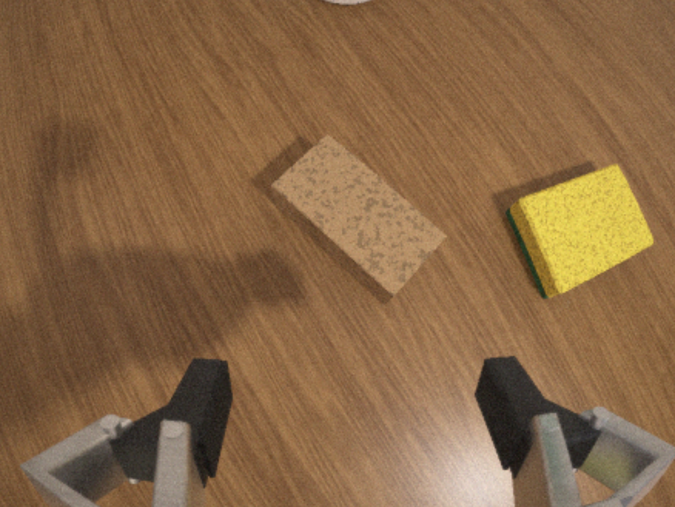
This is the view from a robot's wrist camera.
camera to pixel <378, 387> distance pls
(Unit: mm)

around 249 mm

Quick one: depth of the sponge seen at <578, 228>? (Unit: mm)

around 256 mm

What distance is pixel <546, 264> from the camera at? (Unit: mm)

around 251 mm

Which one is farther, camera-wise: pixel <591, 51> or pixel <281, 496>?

pixel <591, 51>

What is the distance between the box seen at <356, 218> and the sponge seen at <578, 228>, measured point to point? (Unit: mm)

around 152 mm

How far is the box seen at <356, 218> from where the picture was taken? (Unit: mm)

around 240 mm

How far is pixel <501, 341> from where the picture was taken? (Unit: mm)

around 260 mm

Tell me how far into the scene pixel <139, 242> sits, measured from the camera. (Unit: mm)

around 264 mm

